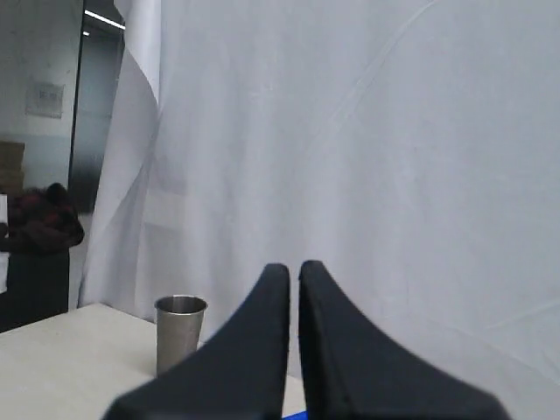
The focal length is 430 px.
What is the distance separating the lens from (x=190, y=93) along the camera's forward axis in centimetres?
90.3

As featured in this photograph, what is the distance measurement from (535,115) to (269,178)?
44.3 cm

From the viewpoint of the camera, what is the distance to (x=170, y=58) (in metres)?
0.924

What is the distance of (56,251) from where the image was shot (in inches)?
40.48

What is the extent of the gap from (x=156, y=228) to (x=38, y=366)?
1.085 ft

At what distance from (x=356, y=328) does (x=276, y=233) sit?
0.741 m

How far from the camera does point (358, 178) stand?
74.9 centimetres

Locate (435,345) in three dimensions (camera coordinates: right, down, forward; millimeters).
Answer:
(251, 246, 698)

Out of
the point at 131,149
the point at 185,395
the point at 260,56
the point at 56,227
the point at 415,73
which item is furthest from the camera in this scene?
the point at 56,227

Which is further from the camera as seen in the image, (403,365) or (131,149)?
(131,149)

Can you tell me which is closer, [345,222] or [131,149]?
[345,222]

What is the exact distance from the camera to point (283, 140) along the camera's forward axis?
2.656ft

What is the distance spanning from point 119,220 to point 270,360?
0.996 metres

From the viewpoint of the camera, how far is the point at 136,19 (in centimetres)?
89.0

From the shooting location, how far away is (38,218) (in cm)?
111.8

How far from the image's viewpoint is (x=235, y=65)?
853mm

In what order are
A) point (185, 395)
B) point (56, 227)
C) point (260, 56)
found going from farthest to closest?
point (56, 227) > point (260, 56) > point (185, 395)

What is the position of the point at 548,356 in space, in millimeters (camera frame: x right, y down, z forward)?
(391, 240, 632)

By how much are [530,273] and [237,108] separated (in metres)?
0.575

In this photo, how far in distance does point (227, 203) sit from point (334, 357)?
0.805 metres

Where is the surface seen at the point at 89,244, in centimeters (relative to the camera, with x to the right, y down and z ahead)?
(-43.6, 12.2, 100.1)

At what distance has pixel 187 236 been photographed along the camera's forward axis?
0.910 metres
